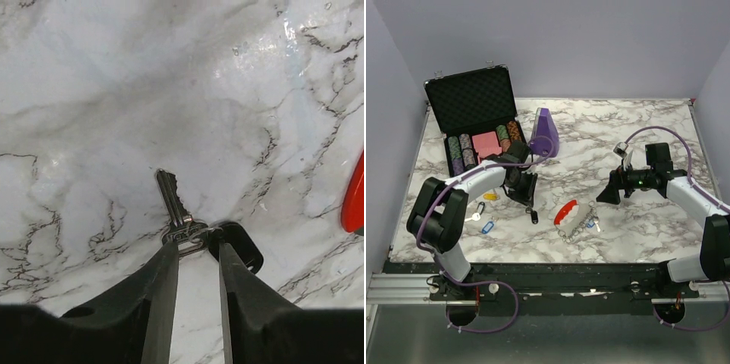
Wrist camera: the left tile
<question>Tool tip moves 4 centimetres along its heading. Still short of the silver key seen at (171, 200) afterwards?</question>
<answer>No</answer>
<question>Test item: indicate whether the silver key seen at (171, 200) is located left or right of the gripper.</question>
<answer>Left</answer>
